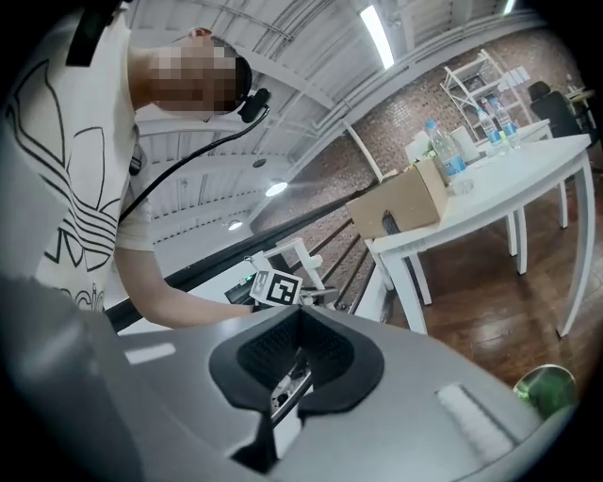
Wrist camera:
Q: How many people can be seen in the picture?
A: One person
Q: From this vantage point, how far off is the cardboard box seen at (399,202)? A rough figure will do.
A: ~0.3 m
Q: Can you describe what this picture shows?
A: A tilted fisheye view of a room with a brick wall and wooden floor, with a person in a white patterned T-shirt on the left, a white table holding a cardboard box and clear plastic bottles on the right, and a grey and black device in the foreground.
